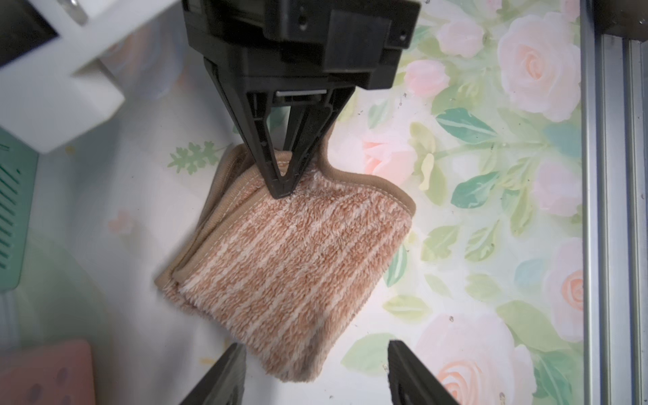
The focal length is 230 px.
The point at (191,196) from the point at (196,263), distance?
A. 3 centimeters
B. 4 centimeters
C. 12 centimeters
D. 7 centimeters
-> B. 4 centimeters
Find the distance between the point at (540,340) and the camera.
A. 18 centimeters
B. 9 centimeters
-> A. 18 centimeters
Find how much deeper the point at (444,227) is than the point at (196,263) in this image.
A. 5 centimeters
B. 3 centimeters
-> B. 3 centimeters
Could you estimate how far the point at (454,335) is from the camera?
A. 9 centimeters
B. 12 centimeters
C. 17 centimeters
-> C. 17 centimeters
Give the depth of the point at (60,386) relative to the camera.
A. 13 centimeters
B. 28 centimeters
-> A. 13 centimeters
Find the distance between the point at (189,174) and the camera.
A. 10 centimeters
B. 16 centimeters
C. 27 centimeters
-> B. 16 centimeters
